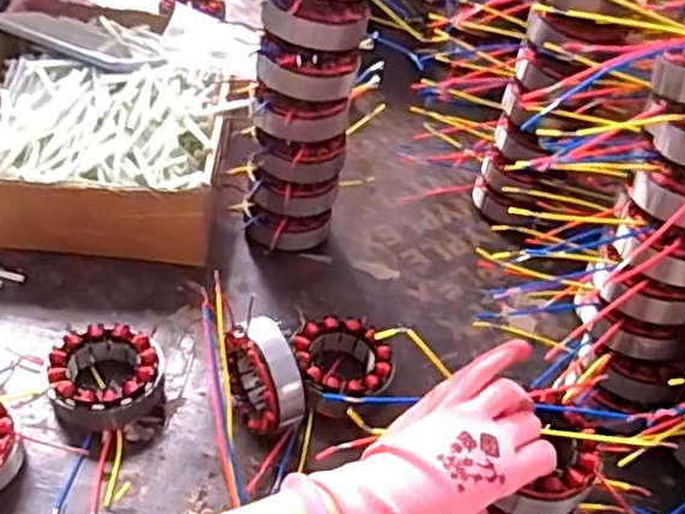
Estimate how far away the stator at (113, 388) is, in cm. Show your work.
Edges: (46, 379), (165, 379)
Real size: about 9.4 cm
Apparent size = 165 - 46 = 119 px
Focal length: about 750 px
Distance from the camera = focal length * real size / apparent size = 750 * 9.4 / 119 = 59.2 cm
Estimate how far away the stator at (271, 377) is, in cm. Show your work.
Edges: (245, 323), (282, 432)
Real size: about 9.0 cm
Apparent size = sqrt((282 - 245)^2 + (432 - 323)^2) = 115 px
Distance from the camera = focal length * real size / apparent size = 750 * 9.0 / 115 = 58.7 cm
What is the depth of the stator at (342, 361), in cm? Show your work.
Edges: (297, 366), (394, 366)
Real size: about 8.1 cm
Apparent size = 394 - 297 = 97 px
Distance from the camera = focal length * real size / apparent size = 750 * 8.1 / 97 = 62.6 cm
